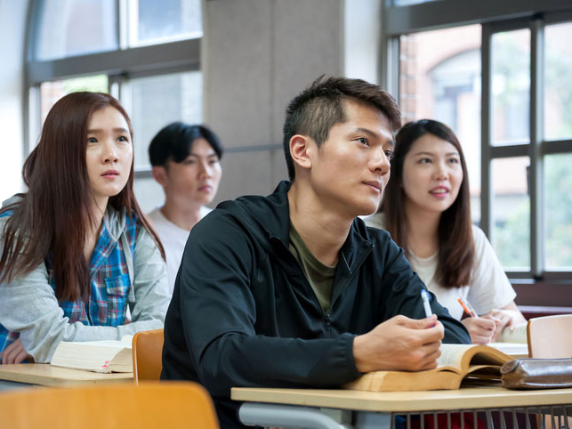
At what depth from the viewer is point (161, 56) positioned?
21.2 ft

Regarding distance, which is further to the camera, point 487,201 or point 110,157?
point 487,201

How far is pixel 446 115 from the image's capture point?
17.0ft

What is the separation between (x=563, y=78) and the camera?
4.73m

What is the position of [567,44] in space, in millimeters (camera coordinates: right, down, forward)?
(1670, -1007, 4727)

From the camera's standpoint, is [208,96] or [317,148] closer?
[317,148]

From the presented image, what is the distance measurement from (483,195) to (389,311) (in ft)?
9.97

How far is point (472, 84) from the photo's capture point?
5.08 metres

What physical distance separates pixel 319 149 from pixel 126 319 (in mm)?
1166

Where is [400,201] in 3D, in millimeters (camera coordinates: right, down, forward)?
(500, -56, 3464)

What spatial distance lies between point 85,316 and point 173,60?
4020 mm

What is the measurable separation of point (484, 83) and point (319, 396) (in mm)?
3952

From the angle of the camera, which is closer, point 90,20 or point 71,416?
point 71,416

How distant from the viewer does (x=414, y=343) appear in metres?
1.46

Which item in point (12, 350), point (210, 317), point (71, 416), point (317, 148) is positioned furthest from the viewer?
point (12, 350)

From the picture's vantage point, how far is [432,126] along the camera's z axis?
3449mm

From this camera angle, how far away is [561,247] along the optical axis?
4.74 m

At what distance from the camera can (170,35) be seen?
6.52 m

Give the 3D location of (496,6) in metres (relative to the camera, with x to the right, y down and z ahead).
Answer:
(1.30, -1.28, 4.90)

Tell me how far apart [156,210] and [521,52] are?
7.94 ft

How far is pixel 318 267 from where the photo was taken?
2.02m

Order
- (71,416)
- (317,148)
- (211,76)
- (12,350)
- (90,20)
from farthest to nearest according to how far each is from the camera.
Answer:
1. (90,20)
2. (211,76)
3. (12,350)
4. (317,148)
5. (71,416)

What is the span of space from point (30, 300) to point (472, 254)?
1.82 m
